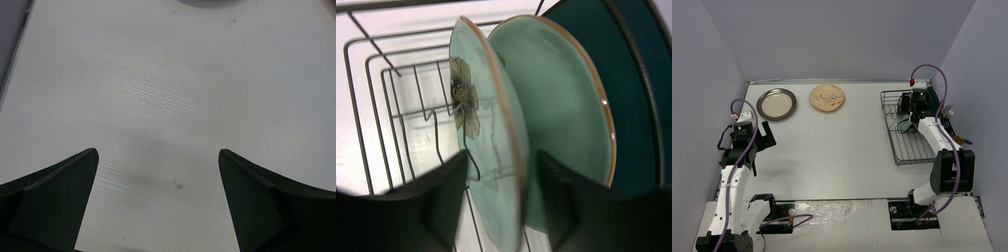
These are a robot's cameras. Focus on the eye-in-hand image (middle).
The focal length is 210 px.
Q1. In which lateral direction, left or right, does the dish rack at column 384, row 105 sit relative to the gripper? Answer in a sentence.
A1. To grasp the dish rack at column 384, row 105, the jaws have to slide left.

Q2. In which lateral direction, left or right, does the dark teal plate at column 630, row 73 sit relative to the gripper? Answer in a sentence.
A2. To grasp the dark teal plate at column 630, row 73, the jaws have to slide right.

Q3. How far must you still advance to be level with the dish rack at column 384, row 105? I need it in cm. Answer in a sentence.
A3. Along the gripper's pointing direction, the dish rack at column 384, row 105 lies ahead of the fingertips by 11.5 centimetres.

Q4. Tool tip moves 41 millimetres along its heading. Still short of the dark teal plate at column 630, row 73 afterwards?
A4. No

